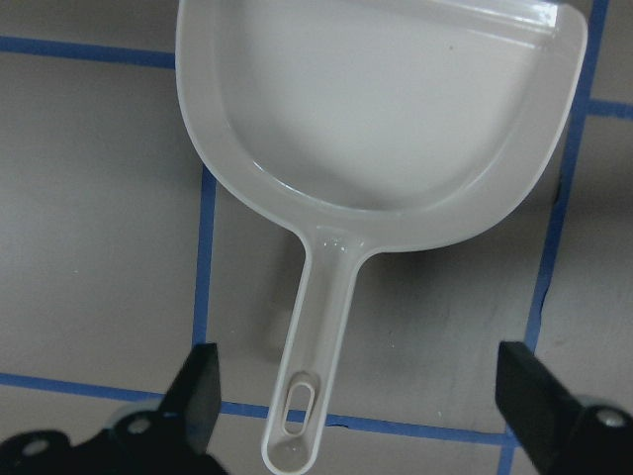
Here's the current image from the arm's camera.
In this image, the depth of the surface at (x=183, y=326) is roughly 33.2 cm.
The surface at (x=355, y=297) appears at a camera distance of 32.7 cm.
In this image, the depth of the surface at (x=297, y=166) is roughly 30.6 cm.
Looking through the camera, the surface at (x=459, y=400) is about 34.0 cm away.
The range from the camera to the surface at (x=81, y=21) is 29.6 cm.
